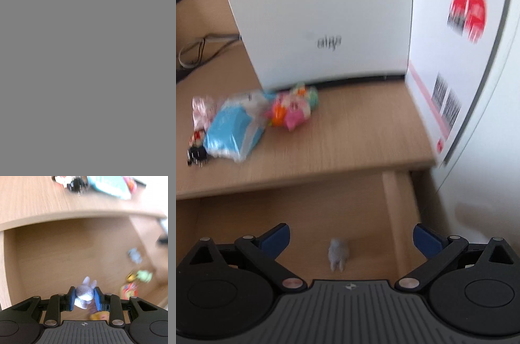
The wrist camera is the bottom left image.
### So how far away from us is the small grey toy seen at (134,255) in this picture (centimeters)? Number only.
32.0

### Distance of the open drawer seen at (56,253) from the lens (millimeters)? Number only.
257

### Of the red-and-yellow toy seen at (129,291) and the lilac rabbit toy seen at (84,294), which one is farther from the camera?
red-and-yellow toy

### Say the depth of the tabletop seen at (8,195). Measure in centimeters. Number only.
13.9

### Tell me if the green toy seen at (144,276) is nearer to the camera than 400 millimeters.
yes

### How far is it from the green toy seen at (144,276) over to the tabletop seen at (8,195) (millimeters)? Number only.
374

